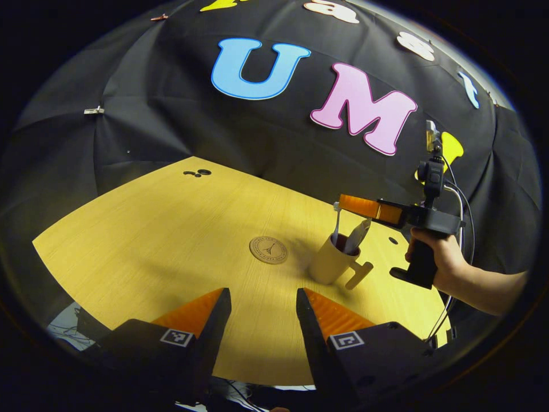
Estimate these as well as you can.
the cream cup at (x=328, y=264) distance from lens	35cm
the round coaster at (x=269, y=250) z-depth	41cm
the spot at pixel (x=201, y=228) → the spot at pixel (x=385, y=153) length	70cm
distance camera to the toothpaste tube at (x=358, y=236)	34cm
